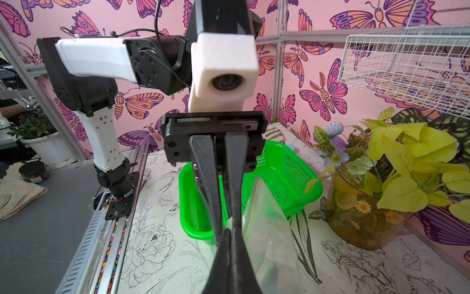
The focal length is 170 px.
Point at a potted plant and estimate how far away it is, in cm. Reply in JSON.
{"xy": [399, 168], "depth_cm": 24.3}
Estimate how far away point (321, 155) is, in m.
0.38
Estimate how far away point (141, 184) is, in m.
0.64
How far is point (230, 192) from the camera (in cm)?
12.8
